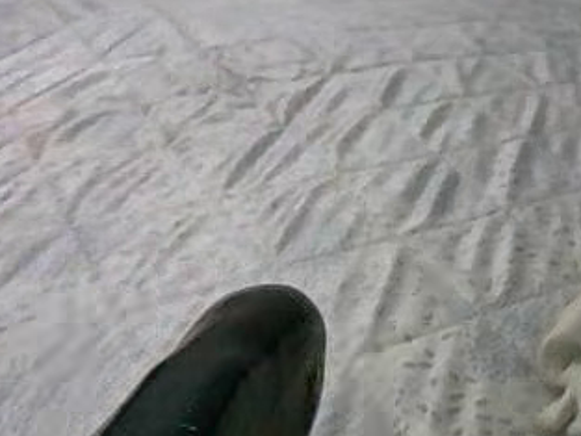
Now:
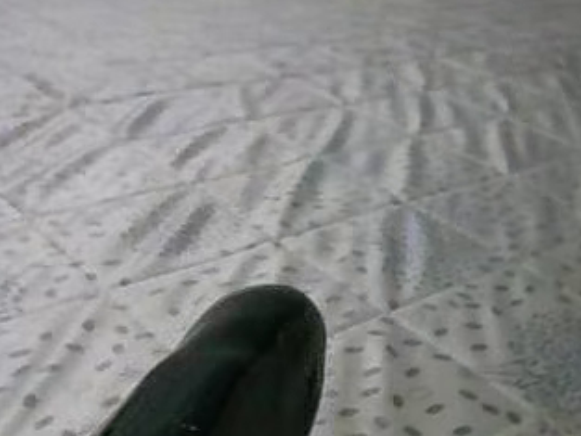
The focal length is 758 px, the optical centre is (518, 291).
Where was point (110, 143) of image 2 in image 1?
[372, 111]
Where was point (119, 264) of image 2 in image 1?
[406, 217]
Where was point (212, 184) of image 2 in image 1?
[453, 155]
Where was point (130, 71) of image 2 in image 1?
[367, 39]
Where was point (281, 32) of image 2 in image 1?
[475, 5]
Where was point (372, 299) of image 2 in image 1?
out of view
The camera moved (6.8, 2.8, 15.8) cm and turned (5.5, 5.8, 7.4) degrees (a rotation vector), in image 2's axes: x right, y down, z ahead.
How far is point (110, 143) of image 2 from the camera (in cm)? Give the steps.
In image 1: (372, 111)
Lens distortion: small
Without the rotation = (372, 111) rotated by (-5.5, -5.8, -7.4) degrees = (276, 208)
Parallax in x = 276 - 110 = 166 px
Pixels from centre = 276 - 518 = -242 px
Depth = (focal length × move right - pixels from centre × move ahead) / parallax = (758 × 6.8 - (-242) × 15.8) / 166 = (5154.4 - (-3823.6)) / 166 = 8978 / 166 = 54.1 cm
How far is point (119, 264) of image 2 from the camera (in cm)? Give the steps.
In image 1: (406, 217)
Lens distortion: small
Without the rotation = (406, 217) rotated by (-5.5, -5.8, -7.4) degrees = (323, 309)
Parallax in x = 323 - 119 = 204 px
Pixels from centre = 323 - 518 = -195 px
Depth = (focal length × move right - pixels from centre × move ahead) / parallax = (758 × 6.8 - (-195) × 15.8) / 204 = (5154.4 - (-3081)) / 204 = 8235.4 / 204 = 40.4 cm
